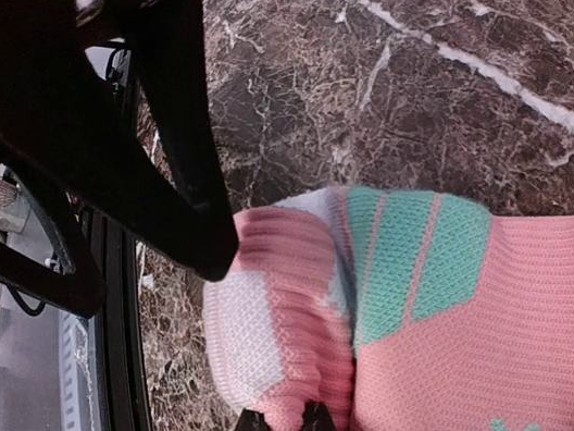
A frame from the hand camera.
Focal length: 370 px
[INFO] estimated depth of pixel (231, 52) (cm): 22.5
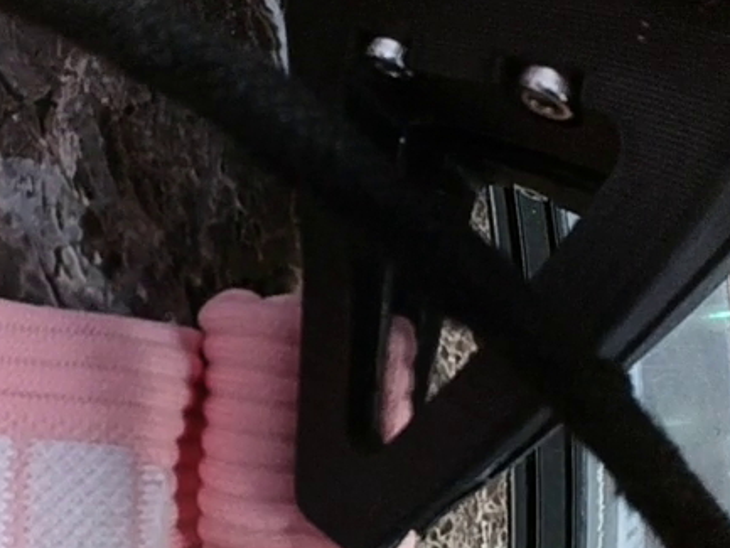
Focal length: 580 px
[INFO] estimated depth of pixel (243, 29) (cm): 11.7
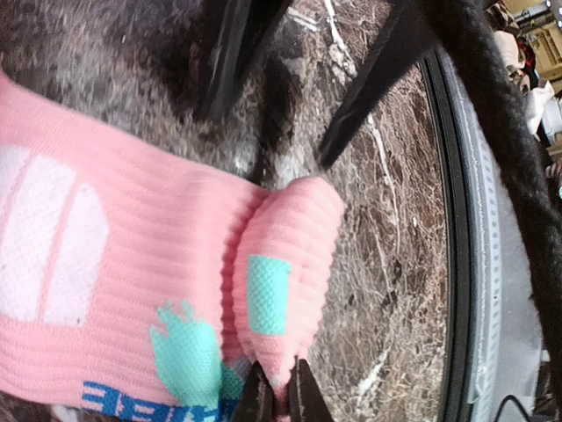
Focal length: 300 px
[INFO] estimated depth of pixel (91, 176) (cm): 7.3
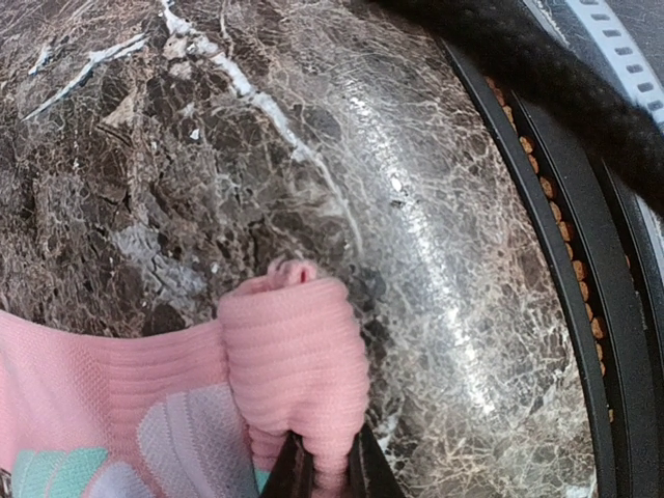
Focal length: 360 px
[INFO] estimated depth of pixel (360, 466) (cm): 6.8
